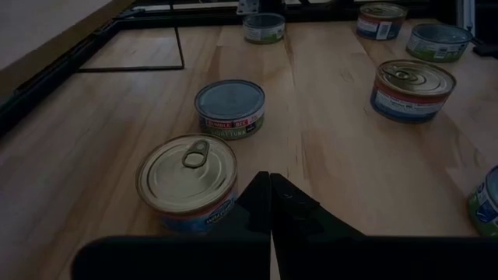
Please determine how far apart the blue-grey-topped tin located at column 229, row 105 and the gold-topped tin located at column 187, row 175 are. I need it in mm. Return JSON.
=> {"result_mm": 113}
